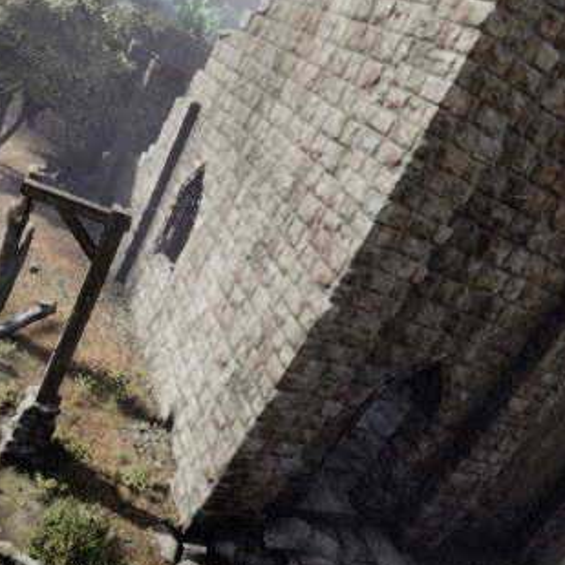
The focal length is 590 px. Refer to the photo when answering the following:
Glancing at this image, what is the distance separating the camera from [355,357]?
9.32 meters

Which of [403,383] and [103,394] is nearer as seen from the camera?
[103,394]

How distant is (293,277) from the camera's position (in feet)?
31.0

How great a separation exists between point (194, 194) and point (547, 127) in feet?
30.8

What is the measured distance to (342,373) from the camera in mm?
9403

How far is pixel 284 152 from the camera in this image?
37.6 feet

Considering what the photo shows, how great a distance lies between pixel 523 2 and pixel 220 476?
8088mm

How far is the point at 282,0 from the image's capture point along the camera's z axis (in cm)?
1317

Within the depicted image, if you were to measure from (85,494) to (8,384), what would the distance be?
3.02 meters

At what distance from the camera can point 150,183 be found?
1691 cm

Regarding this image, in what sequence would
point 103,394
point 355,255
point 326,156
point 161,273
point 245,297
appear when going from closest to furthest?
point 355,255 < point 326,156 < point 245,297 < point 103,394 < point 161,273

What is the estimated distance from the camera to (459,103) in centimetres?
764

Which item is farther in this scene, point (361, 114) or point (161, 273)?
point (161, 273)

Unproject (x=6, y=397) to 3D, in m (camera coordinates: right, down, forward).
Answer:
(-5.24, 2.18, 10.88)

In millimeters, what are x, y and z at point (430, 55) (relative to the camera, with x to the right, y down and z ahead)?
(1974, -3041, 7934)

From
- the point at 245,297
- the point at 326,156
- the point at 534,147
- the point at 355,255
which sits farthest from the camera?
the point at 245,297

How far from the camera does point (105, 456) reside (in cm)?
1083

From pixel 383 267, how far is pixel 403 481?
18.9 feet

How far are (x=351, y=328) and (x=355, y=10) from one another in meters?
5.73

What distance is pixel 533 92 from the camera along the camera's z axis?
7969 millimetres

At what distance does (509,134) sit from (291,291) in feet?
13.1

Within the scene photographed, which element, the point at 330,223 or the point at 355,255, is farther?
the point at 330,223

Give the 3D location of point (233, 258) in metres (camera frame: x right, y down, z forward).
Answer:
(-1.04, -0.49, 12.10)
